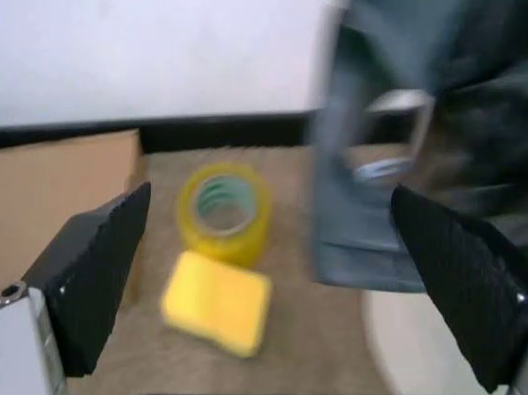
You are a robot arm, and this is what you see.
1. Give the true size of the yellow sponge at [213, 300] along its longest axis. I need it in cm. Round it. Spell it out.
twelve centimetres
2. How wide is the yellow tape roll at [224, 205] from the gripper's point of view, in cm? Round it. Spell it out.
twelve centimetres
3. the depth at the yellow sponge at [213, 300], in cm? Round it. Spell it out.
thirty-five centimetres
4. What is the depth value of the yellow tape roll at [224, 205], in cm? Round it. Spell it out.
forty-six centimetres
